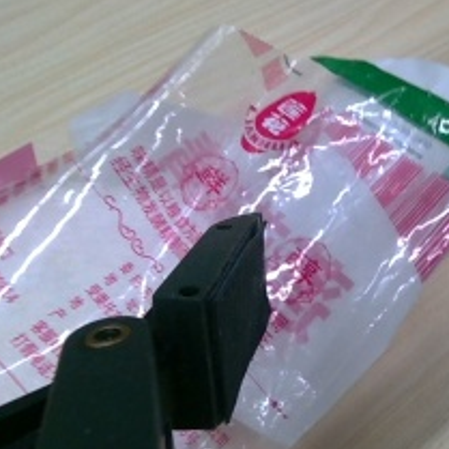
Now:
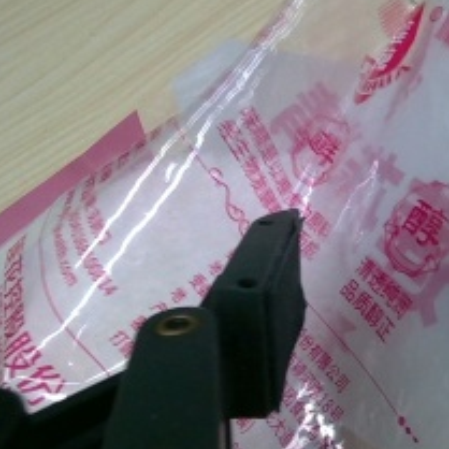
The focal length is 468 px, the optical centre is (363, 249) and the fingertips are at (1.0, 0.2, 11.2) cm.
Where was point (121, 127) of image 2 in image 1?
[13, 157]
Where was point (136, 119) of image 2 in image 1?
[29, 150]
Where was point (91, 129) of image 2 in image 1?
out of view
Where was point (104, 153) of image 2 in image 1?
out of view
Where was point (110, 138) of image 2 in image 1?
[1, 166]
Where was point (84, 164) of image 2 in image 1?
out of view
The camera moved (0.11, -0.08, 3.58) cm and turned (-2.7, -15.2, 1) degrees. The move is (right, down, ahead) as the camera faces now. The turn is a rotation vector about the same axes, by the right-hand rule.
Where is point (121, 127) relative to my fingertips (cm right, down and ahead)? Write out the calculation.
Match in image 1: (13, 157)
Lens distortion: small
With the camera's turn undone = (13, 157) rotated by (2.7, 15.2, -1) degrees = (174, 153)
Shift in x = 174 - 121 = 53 px
Pixels from centre = 174 - 363 = -189 px
Depth = (focal length * move right - pixels from centre * move ahead) / shift = (468 * 0.11 - (-189) * 3.58) / 53 = (51.48 - (-676.62)) / 53 = 728.1 / 53 = 13.7 cm
Right of the camera = (x - centre x) * depth / focal length = (121 - 363) * 13.7 / 468 = -7.1 cm
Down from the camera = (y - centre y) * depth / focal length = (127 - 249) * 13.7 / 468 = -3.6 cm
From the fingertips = (right, down, depth) - fingertips = (-7.1, -3.6, 13.7) - (1.0, 0.2, 11.2) = (-8.1, -3.8, 2.5) cm
Between the fingers? no
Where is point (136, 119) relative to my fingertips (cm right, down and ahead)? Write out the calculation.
Match in image 1: (29, 150)
Lens distortion: small
With the camera's turn undone = (29, 150) rotated by (2.7, 15.2, -1) degrees = (186, 146)
Shift in x = 186 - 136 = 50 px
Pixels from centre = 186 - 363 = -177 px
Depth = (focal length * move right - pixels from centre * move ahead) / shift = (468 * 0.11 - (-177) * 3.58) / 50 = (51.48 - (-633.66)) / 50 = 685.14 / 50 = 13.7 cm
Right of the camera = (x - centre x) * depth / focal length = (136 - 363) * 13.7 / 468 = -6.6 cm
Down from the camera = (y - centre y) * depth / focal length = (119 - 249) * 13.7 / 468 = -3.8 cm
From the fingertips = (right, down, depth) - fingertips = (-6.6, -3.8, 13.7) - (1.0, 0.2, 11.2) = (-7.6, -4.0, 2.5) cm
Between the fingers? no
